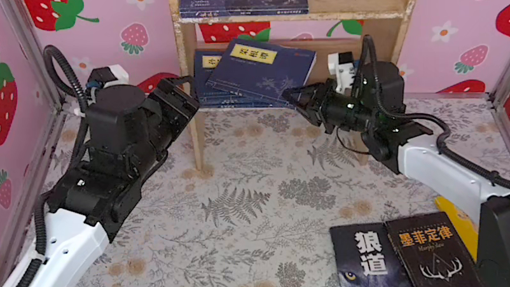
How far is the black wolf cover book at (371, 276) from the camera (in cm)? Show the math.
True size ~ 13.4 cm
Edges: (338, 283), (404, 270)
Size in the image = sqrt((404 - 338)**2 + (283 - 270)**2) = 67 px
Focal length ~ 460 px
Depth = focal length * true size / size in the image = 460 * 13.4 / 67 = 92.0 cm
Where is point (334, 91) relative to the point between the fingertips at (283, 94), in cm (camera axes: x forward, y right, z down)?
-5.5, 8.6, 0.1
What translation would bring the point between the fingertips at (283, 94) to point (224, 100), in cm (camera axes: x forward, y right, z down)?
2.5, -11.4, 1.0
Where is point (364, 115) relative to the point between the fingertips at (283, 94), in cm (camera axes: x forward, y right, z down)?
-10.0, 12.8, 4.6
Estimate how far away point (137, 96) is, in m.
0.55
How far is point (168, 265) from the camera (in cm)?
94.5
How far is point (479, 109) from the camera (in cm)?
122.4
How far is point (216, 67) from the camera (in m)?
0.94
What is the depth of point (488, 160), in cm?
112.2
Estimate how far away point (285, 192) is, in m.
1.06
